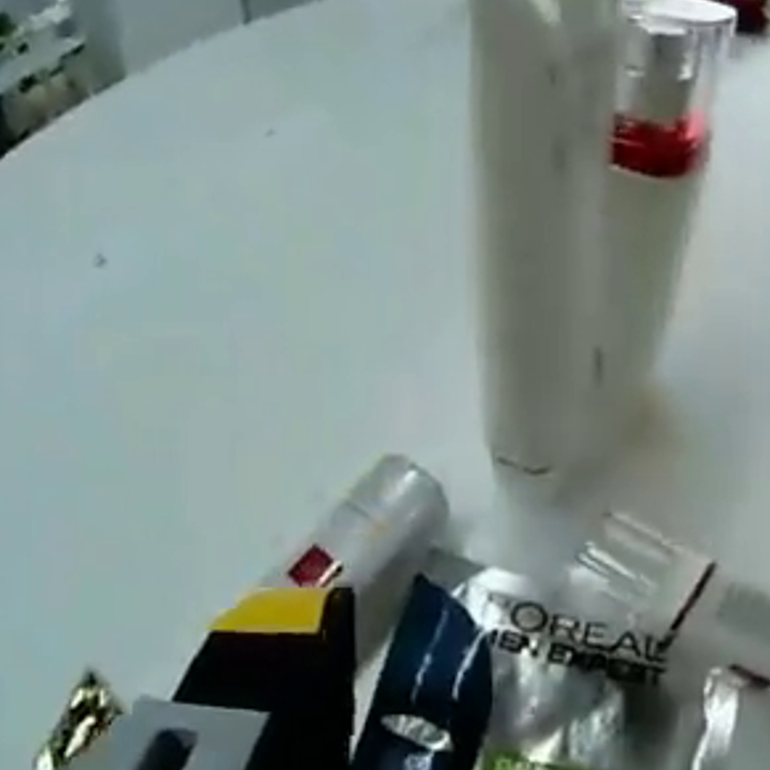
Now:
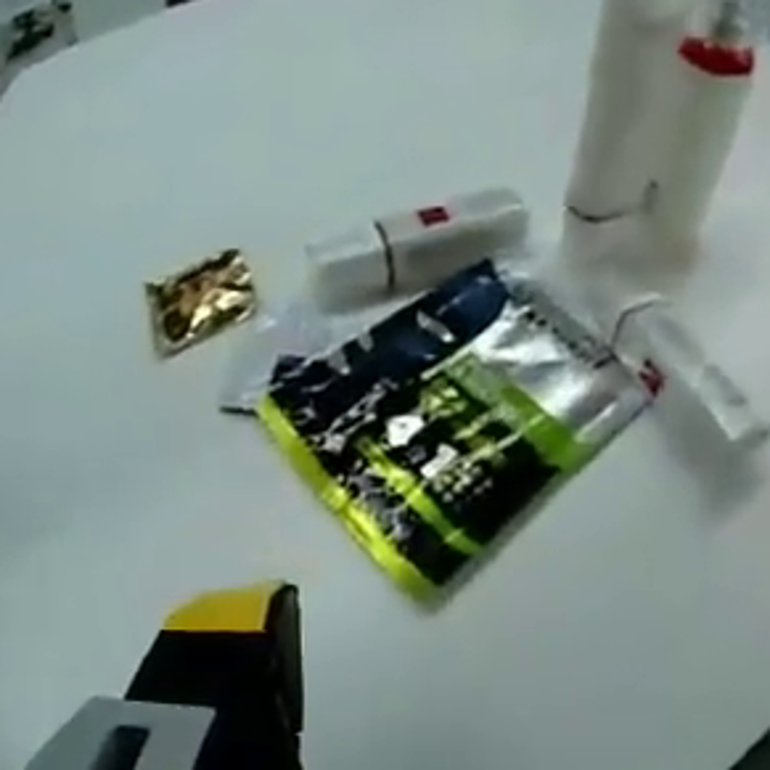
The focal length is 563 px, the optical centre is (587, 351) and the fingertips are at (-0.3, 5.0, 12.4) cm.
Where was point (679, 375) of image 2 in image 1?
out of view
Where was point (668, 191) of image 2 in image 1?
[617, 354]
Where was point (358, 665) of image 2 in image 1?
out of view
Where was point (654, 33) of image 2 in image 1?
[572, 119]
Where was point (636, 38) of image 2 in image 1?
[548, 135]
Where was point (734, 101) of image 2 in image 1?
[686, 198]
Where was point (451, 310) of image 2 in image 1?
[424, 693]
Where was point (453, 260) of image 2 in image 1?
[387, 600]
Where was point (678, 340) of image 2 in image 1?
[757, 621]
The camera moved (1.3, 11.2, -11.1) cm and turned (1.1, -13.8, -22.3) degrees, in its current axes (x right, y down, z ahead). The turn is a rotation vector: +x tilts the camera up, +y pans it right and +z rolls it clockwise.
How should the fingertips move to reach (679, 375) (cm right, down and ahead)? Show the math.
Match in image 1: out of view, so can't triangulate
Depth ≈ 23.4 cm
Right of the camera = (x − centre x) × depth ÷ focal length = (679 − 587) × 23.4 ÷ 563 = 3.8 cm
Down from the camera = (y − centre y) × depth ÷ focal length = (375 − 351) × 23.4 ÷ 563 = 1.0 cm
From the fingertips = (right, down, depth) − fingertips = (3.8, 1.0, 23.4) − (-0.3, 5.0, 12.4) = (4.1, -4.0, 11.0) cm
Between the fingers? no
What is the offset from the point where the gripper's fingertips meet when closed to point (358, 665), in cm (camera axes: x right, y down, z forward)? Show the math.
Match in image 1: out of view, so can't triangulate
Depth ≈ 16.1 cm
Right of the camera ≈ -8.0 cm
Down from the camera ≈ 10.9 cm
From the fingertips = (right, down, depth) − fingertips = (-8.0, 10.9, 16.1) − (-0.3, 5.0, 12.4) = (-7.7, 5.9, 3.7) cm
Between the fingers? no
